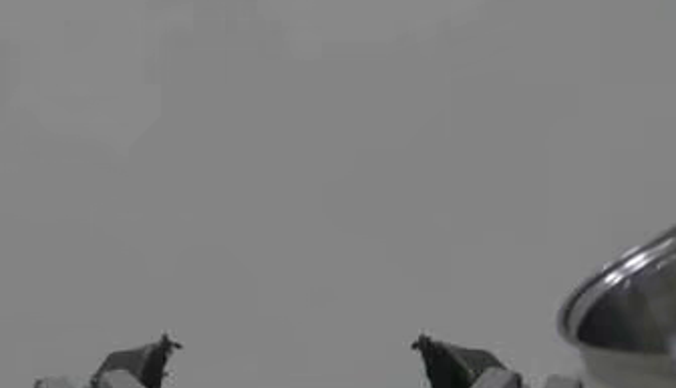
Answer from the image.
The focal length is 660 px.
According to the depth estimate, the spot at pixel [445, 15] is 650 mm from the camera.
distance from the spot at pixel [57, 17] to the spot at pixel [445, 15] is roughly 388 mm
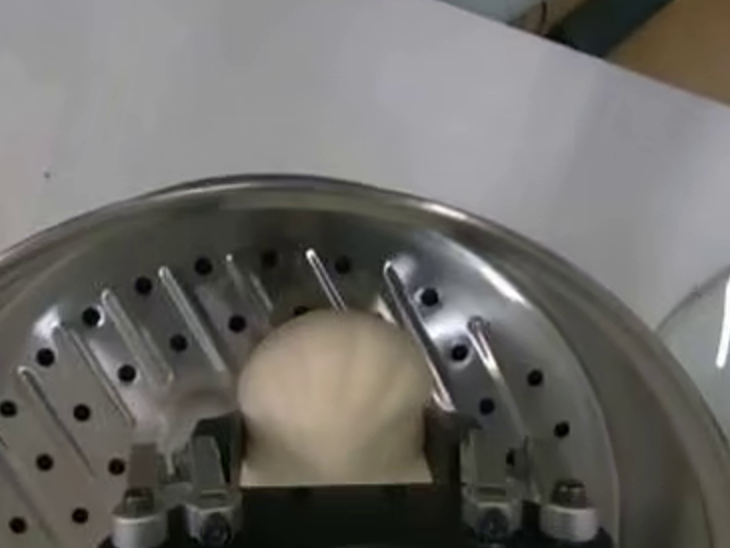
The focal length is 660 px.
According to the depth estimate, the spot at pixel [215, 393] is 249 mm from the camera.
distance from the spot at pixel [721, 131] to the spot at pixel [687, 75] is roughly 874 mm
